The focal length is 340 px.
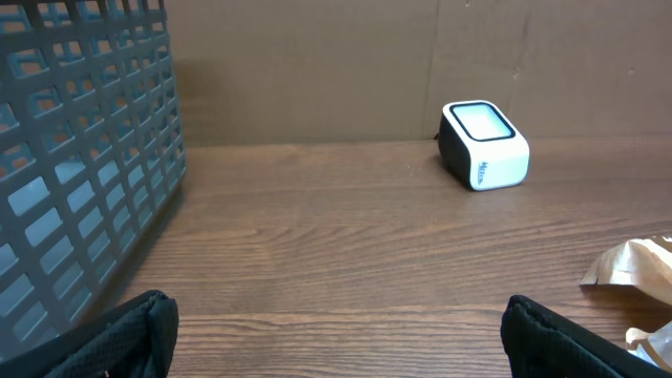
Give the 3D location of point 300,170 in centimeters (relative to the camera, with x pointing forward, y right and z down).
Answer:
(53.0, -5.6, -3.0)

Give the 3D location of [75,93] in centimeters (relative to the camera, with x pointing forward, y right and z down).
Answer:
(24.0, -18.6, -6.8)

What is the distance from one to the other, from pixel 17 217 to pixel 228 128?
45.3 centimetres

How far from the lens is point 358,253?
14.39 inches

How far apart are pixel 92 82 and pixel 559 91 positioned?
26.01 inches

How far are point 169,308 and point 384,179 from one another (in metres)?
0.428

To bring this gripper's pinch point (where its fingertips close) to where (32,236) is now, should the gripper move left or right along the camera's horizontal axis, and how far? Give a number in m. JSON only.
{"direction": "left", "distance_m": 0.181}

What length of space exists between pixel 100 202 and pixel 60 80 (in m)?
0.092

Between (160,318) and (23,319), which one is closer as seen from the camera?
(160,318)

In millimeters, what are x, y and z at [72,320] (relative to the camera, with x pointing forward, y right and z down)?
(240, -188, 93)

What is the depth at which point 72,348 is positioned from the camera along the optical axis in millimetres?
62

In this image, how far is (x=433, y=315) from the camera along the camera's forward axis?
294mm

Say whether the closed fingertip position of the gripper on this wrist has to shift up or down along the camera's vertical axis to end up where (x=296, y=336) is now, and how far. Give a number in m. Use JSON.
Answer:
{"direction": "down", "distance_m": 0.087}

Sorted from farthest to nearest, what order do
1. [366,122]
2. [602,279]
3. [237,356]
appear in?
[366,122] → [602,279] → [237,356]

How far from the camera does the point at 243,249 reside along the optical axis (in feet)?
1.228

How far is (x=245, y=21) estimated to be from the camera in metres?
0.536

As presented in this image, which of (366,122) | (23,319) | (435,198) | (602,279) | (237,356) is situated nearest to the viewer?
(23,319)

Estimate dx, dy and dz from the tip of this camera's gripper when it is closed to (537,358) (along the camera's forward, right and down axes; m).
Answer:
(-0.015, 0.049, 0.007)

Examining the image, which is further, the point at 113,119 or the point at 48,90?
the point at 113,119

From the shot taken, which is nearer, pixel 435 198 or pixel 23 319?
pixel 23 319

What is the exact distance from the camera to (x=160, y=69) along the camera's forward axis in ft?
1.170

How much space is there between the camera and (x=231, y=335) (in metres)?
0.282

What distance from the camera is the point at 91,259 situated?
257 mm

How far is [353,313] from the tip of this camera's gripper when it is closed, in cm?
21.6

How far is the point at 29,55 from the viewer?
0.206m

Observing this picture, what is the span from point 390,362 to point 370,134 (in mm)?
437

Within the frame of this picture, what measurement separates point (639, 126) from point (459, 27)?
0.392 m
